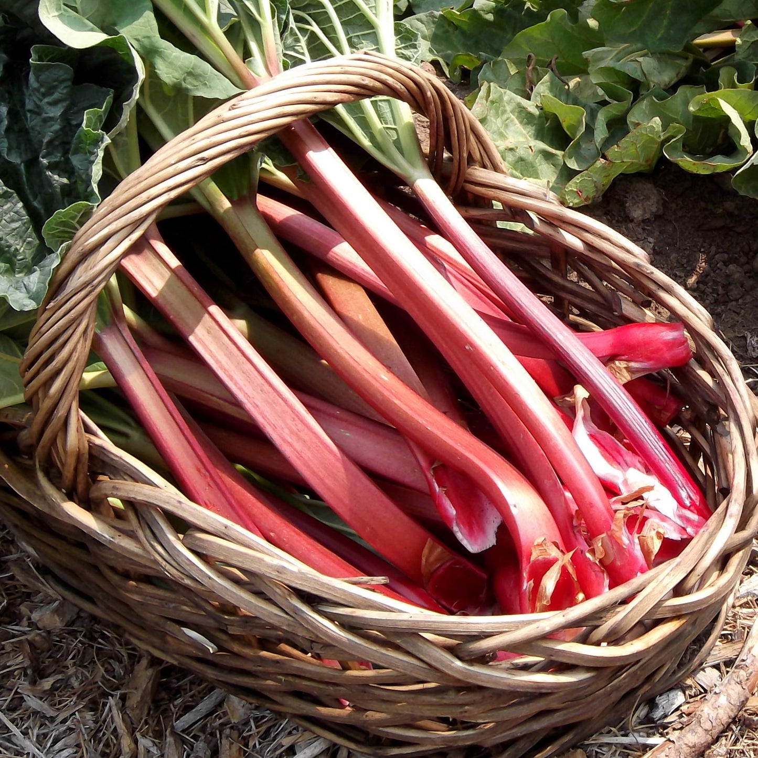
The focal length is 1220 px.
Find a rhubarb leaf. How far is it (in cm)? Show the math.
Position in the image: (522, 134)
Endpoints: (480, 87), (558, 182)
Apparent span = sqrt((558 - 480)**2 + (182 - 87)**2) = 123 px
Real span ~ 10.8 cm
Distance = focal length * real span / apparent span = 1220 * 10.8 / 123 = 107.1 cm
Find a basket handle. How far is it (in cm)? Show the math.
Position in the image: (183, 173)
Endpoints: (20, 367), (407, 64)
Apparent span = sqrt((407 - 20)**2 + (367 - 64)**2) = 492 px
Real span ~ 28.8 cm
Distance = focal length * real span / apparent span = 1220 * 28.8 / 492 = 71.4 cm
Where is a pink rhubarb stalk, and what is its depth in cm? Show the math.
Position in the image: (297, 427)
Endpoints: (134, 248), (464, 606)
Apparent span = sqrt((464 - 134)**2 + (606 - 248)**2) = 487 px
Real span ~ 31.2 cm
Distance = focal length * real span / apparent span = 1220 * 31.2 / 487 = 78.2 cm
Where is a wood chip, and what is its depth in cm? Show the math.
Position in the image: (141, 689)
Endpoints: (134, 725), (148, 655)
Apparent span = sqrt((148 - 134)**2 + (725 - 655)**2) = 71 px
Real span ~ 4.7 cm
Distance = focal length * real span / apparent span = 1220 * 4.7 / 71 = 80.8 cm
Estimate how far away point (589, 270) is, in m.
0.882
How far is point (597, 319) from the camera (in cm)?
90.0
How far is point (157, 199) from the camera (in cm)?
70.3
